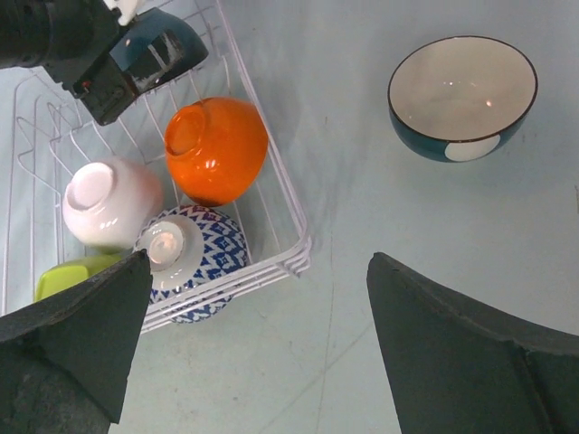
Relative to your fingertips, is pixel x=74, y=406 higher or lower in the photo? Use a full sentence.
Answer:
In the photo, pixel x=74, y=406 appears lower than the fingertips.
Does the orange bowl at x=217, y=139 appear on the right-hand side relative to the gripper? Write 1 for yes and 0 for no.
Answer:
0
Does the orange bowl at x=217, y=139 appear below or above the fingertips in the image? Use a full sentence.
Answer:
In the image, the orange bowl at x=217, y=139 is above the fingertips.
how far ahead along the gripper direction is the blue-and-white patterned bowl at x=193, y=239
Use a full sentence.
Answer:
Projected onto the approach axis, the distance from the fingertips to the blue-and-white patterned bowl at x=193, y=239 comes to 117 mm.
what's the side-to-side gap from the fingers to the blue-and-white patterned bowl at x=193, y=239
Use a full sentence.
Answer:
The lateral offset of the blue-and-white patterned bowl at x=193, y=239 from the gripper fingertips is 58 mm left.
